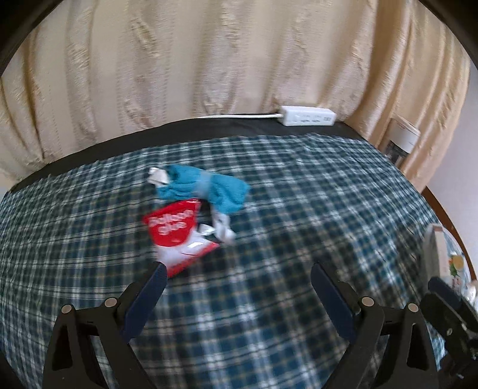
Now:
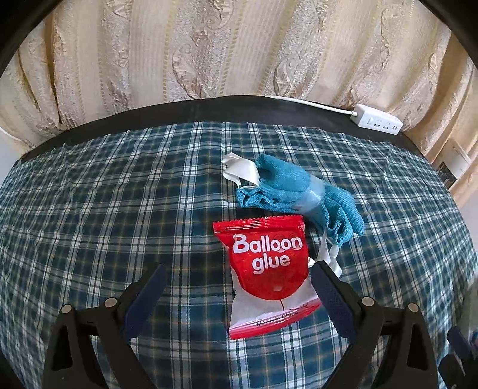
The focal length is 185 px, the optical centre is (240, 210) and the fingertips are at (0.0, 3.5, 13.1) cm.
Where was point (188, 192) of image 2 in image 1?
[136, 197]
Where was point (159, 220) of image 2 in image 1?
[118, 216]
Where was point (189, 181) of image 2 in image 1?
[137, 190]
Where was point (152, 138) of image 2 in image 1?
[114, 164]
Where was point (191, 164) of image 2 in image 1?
[138, 179]
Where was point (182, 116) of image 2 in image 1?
[135, 145]
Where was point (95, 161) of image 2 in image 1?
[75, 185]
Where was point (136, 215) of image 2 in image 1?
[104, 216]
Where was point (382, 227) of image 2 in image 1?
[287, 201]
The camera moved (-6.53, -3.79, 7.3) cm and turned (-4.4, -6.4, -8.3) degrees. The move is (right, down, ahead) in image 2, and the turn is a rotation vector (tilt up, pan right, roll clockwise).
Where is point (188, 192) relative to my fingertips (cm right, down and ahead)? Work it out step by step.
Match in image 1: (136, 197)
Lens distortion: too large to triangulate
Estimated depth ≈ 16.3 cm
Right of the camera = (x - centre x) · depth / focal length = (188 - 240) · 16.3 / 185 = -4.6 cm
Down from the camera = (y - centre y) · depth / focal length = (192 - 210) · 16.3 / 185 = -1.6 cm
From the fingertips = (right, down, depth) - fingertips = (-4.6, -1.6, 16.3) - (0.0, 3.5, 13.1) = (-4.6, -5.1, 3.2) cm
Would the fingertips close on that exact spot? no
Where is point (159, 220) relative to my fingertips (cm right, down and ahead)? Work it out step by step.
Match in image 1: (118, 216)
Lens distortion: too large to triangulate
Estimated depth ≈ 14.6 cm
Right of the camera ≈ -6.9 cm
Down from the camera ≈ 0.9 cm
From the fingertips = (right, down, depth) - fingertips = (-6.9, 0.9, 14.6) - (0.0, 3.5, 13.1) = (-6.9, -2.6, 1.5) cm
Would the fingertips close on that exact spot? no
